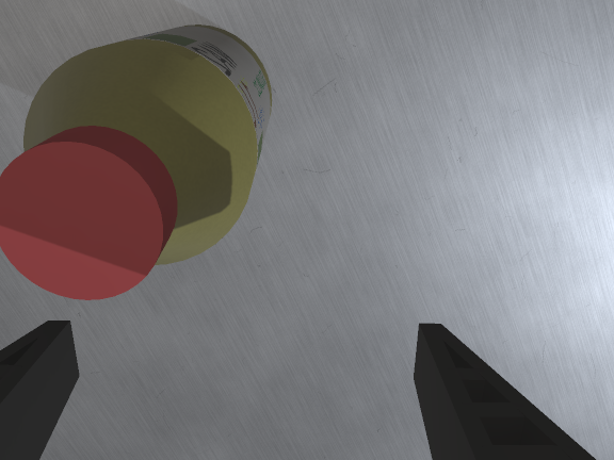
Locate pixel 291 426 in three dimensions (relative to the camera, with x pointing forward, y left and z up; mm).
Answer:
(293, 8, -98)

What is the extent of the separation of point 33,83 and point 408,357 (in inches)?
7.91

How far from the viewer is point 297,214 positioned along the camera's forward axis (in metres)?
0.252

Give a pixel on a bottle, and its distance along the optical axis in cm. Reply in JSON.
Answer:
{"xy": [133, 160], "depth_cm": 10.2}

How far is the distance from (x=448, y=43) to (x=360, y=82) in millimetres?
36

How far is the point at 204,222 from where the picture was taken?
0.134 metres

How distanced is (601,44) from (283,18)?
0.123 metres

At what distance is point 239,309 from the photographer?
0.268 meters

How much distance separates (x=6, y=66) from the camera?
228 mm

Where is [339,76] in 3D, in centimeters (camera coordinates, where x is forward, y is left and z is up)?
(23.0, -1.3, 6.0)

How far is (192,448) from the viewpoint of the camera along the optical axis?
11.72 inches

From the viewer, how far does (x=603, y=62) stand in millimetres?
229

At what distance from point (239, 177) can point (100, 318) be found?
16.1cm

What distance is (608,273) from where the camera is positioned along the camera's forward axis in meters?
0.263

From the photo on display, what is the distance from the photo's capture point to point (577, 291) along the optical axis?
0.874ft
